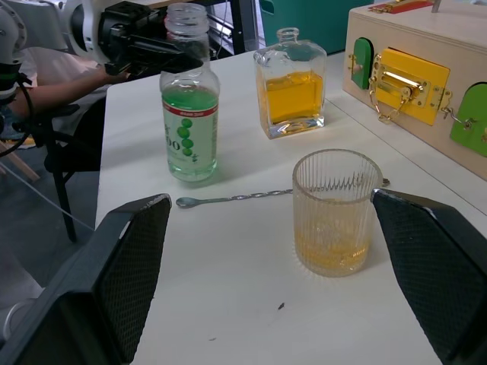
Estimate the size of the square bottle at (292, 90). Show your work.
Real size ≈ 14.6 cm
Edges: (287, 27), (296, 133)
Size in the image = √((296 − 287)² + (133 − 27)²) = 106 px
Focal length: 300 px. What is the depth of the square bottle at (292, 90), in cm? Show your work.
Distance = focal length × real size ÷ size in the image = 300 × 14.6 ÷ 106 = 41.3 cm
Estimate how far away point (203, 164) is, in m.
0.371
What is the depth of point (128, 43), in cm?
28.8
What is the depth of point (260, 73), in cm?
41.2
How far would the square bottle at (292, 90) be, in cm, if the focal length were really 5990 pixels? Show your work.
Distance = focal length × real size ÷ size in the image = 5990 × 14.6 ÷ 106 = 825.0 cm
